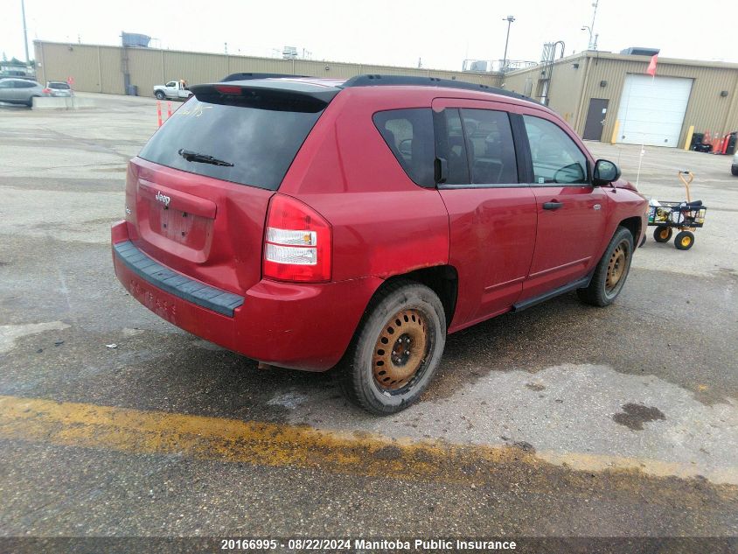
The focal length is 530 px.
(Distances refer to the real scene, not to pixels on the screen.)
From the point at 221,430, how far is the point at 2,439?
3.46ft

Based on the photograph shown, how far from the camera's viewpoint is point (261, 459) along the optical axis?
2.59 m

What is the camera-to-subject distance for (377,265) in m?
2.66

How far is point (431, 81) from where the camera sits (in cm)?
326

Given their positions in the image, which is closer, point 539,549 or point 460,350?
point 539,549

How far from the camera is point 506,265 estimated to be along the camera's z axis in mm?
3499

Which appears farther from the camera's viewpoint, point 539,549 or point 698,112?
point 698,112

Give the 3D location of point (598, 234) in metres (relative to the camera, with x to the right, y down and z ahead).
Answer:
(1.91, -0.35, 4.41)

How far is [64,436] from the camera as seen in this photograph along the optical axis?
2.67 metres

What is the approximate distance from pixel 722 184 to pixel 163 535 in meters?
18.8

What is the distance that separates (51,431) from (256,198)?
5.28ft

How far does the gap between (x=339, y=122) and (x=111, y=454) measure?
1.96 meters

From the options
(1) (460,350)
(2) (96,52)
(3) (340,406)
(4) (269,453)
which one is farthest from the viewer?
(2) (96,52)

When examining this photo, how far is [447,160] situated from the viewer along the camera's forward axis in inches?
121

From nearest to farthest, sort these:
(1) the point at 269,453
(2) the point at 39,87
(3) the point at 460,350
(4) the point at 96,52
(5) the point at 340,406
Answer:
(1) the point at 269,453, (5) the point at 340,406, (3) the point at 460,350, (2) the point at 39,87, (4) the point at 96,52

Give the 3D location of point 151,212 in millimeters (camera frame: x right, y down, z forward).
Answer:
(-1249, -372, 3044)

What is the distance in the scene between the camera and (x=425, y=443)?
2.82 meters

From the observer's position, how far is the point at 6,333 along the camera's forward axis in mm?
3713

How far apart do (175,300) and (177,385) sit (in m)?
0.72

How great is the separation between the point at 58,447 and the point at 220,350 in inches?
48.6

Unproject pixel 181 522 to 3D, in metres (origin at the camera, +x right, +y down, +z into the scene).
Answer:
(-0.77, 1.01, 2.18)

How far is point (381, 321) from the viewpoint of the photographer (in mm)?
2791

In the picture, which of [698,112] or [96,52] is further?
[96,52]
